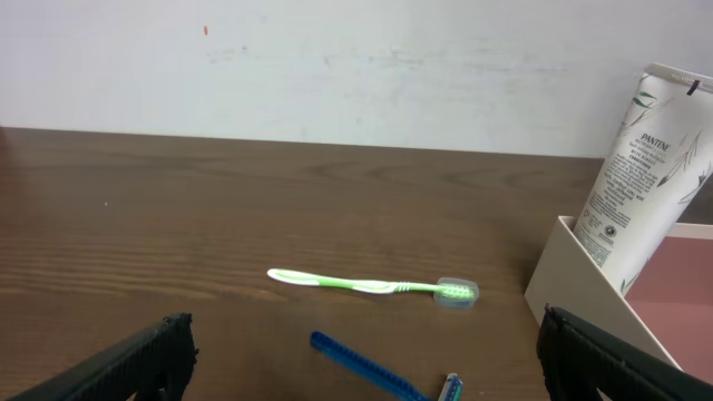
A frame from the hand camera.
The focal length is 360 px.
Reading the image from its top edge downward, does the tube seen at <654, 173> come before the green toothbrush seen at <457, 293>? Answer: Yes.
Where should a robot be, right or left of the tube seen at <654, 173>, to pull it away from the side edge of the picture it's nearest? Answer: Left.
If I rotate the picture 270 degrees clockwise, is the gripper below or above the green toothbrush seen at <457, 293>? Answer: Below.
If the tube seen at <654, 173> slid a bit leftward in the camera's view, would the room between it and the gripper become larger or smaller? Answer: Smaller.
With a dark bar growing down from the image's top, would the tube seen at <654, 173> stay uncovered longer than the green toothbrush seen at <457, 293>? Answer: No.
